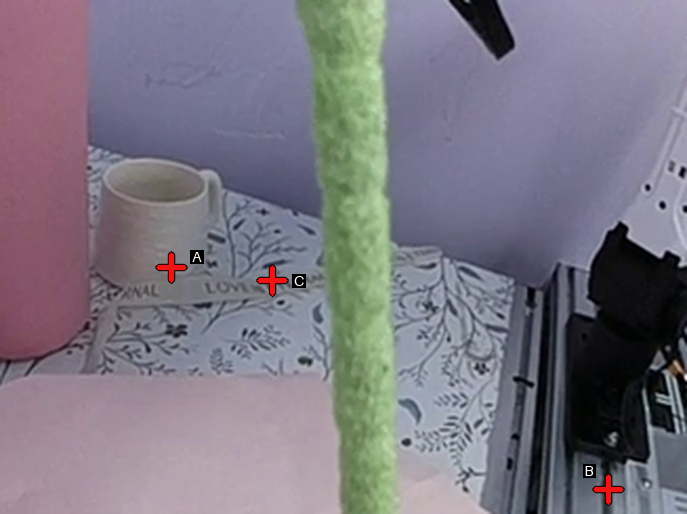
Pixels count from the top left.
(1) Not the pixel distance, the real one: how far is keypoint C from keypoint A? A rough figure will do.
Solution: Roughly 4 in in a straight line.
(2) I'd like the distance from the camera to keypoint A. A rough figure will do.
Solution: Approximately 23 in.
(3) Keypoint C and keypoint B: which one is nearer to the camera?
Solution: Keypoint B is nearer the lens.
